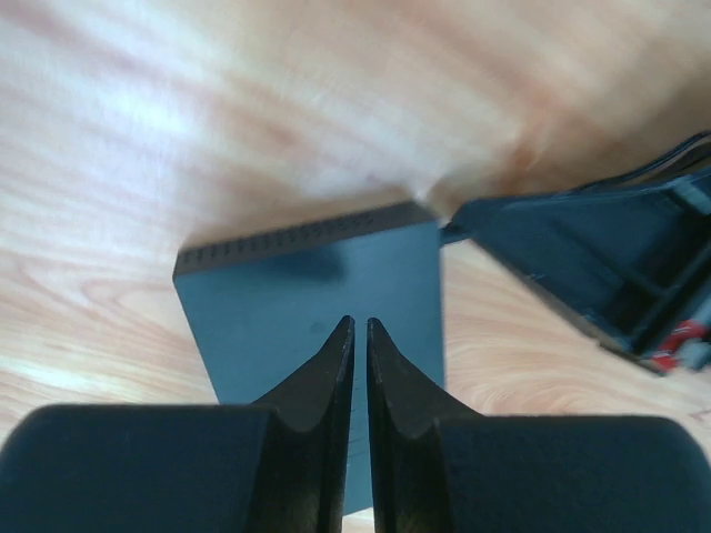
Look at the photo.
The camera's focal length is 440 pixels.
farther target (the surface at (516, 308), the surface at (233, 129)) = The surface at (516, 308).
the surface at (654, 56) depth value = 7 inches.
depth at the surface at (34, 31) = 5 inches.
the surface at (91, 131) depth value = 6 inches.
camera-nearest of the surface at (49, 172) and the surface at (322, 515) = The surface at (322, 515).
